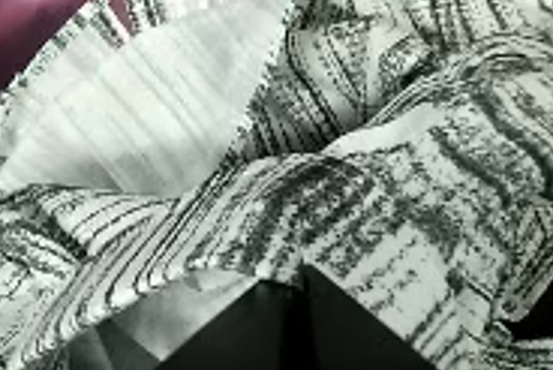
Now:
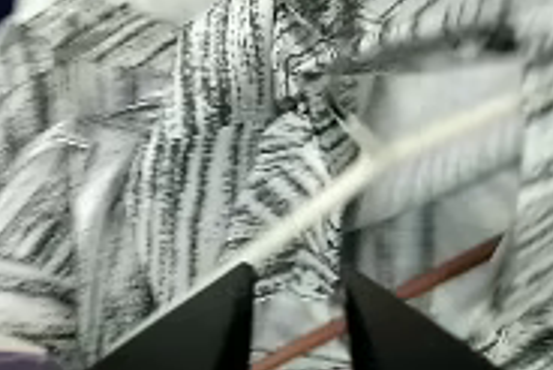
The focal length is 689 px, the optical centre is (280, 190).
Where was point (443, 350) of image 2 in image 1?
on the gripper
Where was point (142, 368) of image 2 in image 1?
on the gripper
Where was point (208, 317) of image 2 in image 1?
on the gripper
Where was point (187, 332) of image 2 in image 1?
on the gripper
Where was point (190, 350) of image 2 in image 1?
on the gripper
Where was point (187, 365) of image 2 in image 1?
on the gripper
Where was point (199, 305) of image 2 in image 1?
on the gripper
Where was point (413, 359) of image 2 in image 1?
on the gripper
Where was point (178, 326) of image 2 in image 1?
on the gripper
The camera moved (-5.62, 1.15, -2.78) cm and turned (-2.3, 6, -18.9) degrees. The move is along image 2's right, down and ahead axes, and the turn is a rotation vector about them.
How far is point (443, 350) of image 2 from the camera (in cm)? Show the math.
Match in image 1: it moves with the camera, so can't triangulate
Depth ≈ 13.6 cm
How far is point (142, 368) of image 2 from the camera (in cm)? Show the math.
Match in image 1: it moves with the camera, so can't triangulate
Depth ≈ 13.6 cm
